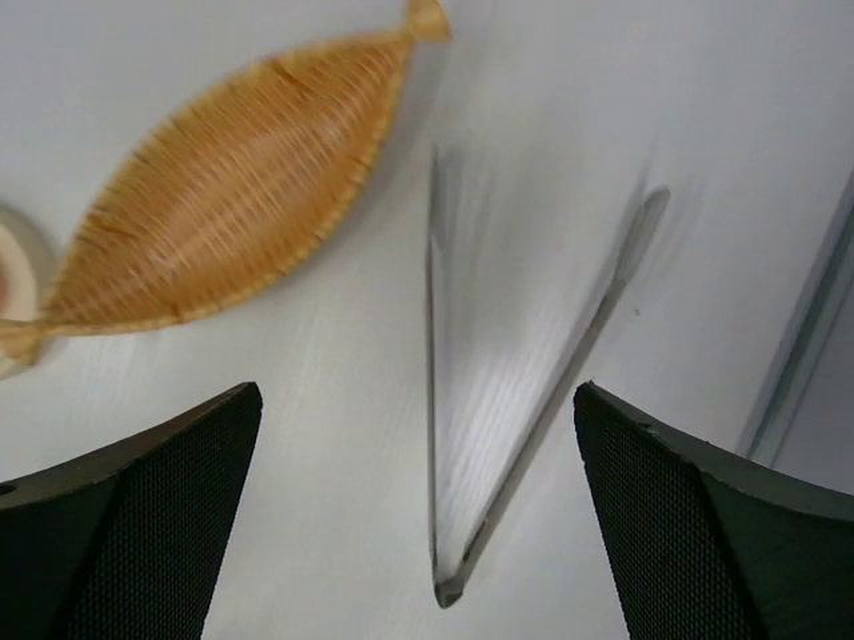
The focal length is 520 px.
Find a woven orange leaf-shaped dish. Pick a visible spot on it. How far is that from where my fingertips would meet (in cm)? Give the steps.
Where the fingertips would meet: at (413, 395), depth ≈ 14.9 cm
Woven orange leaf-shaped dish: at (238, 186), depth ≈ 30.8 cm
Ahead = object depth - fingertip depth = 30.8 - 14.9 = 15.9 cm
Right of the fingertips ≈ -10.8 cm
Down from the fingertips ≈ -10.2 cm
Total distance = sqrt(ahead^2 + right^2 + down^2) = sqrt(15.9^2 + (-10.8)^2 + (-10.2)^2) = 21.8 cm
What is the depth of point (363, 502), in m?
0.332
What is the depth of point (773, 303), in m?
0.304
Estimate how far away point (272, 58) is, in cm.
27.5
